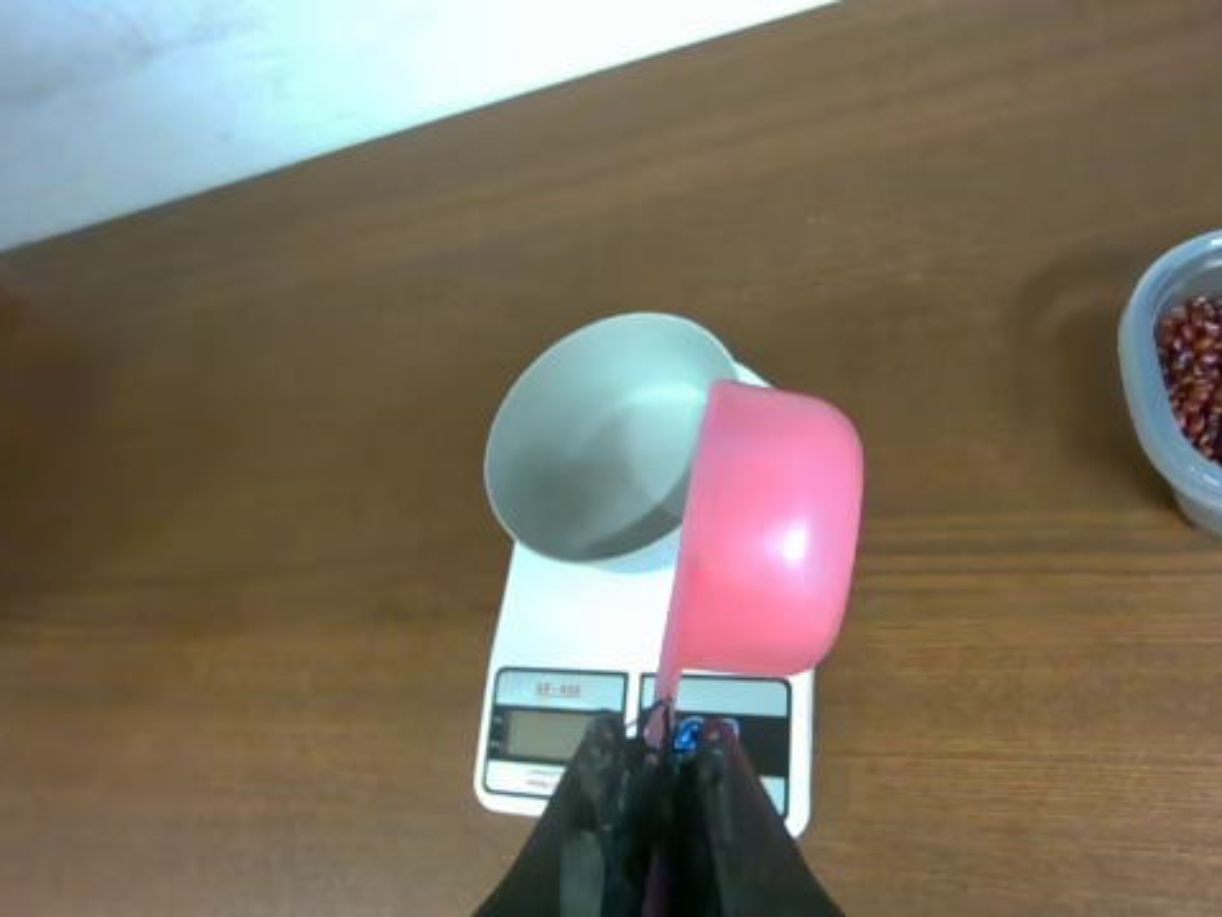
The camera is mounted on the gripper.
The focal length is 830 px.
### Does the bowl @ <594, 439> or the pink scoop @ <775, 533> sit farther from the camera?
The bowl.

### How wide should I open the fingers to get around the pink scoop @ <775, 533> (cm)?
Approx. 2.3 centimetres.

### Compute the depth of the scale @ <535, 727> in camera coordinates. Give it in cm.
Approx. 37.6 centimetres.

